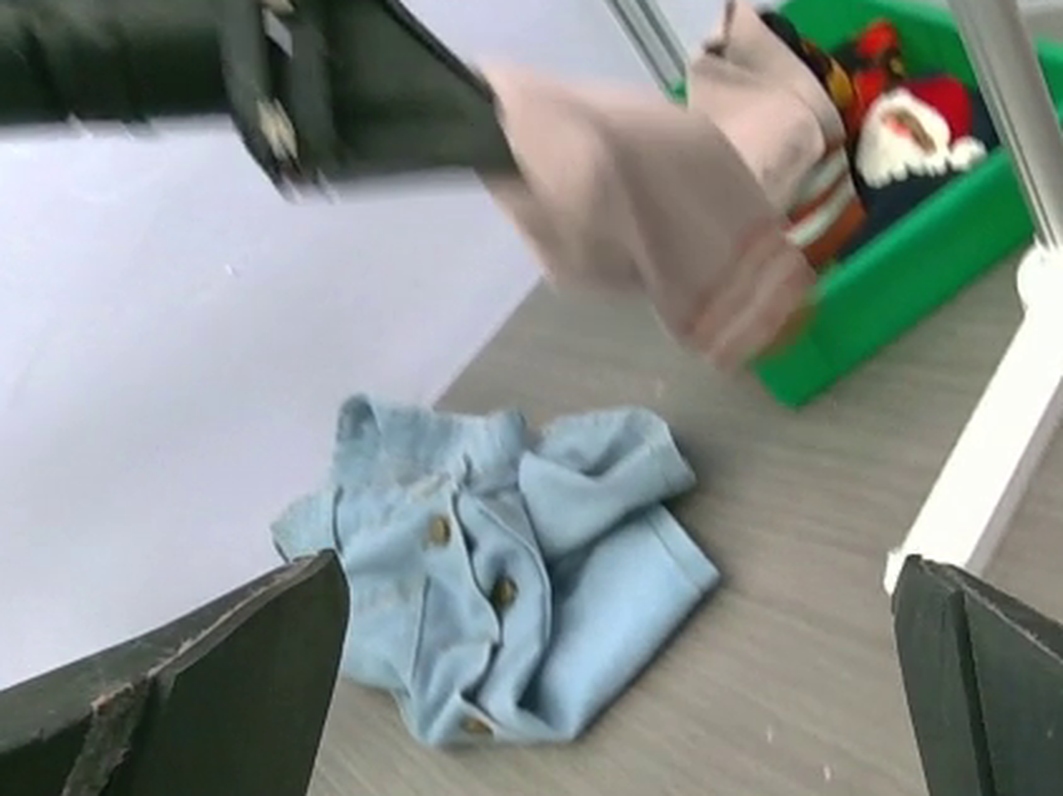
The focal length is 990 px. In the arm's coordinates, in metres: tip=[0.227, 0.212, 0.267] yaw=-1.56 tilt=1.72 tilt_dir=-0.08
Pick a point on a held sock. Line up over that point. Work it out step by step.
Held sock: at (661, 202)
Spot straight below the gripper: below the image
Gap right in the image ≈ -0.023 m
Gap up in the image ≈ 0.255 m
Image right, in the arm's axes = (cos(yaw), sin(yaw)) = (cos(-1.56), sin(-1.56)) = (0.011, -1.000)
Image up, in the arm's axes = (-sin(yaw), cos(yaw)) = (1.000, 0.011)
Move = gap right × image right + gap up × image up = -0.023 × (0.011, -1.000) + 0.255 × (1.000, 0.011) = (0.255, 0.026) m
New position = tip + move = (0.227, 0.212) + (0.255, 0.026) = (0.482, 0.238) m
Distance to move = √(0.255² + 0.026²) = 0.256 m
Lined up before moving (within 0.02 m)? 0.256 ≥ 0.02, so no
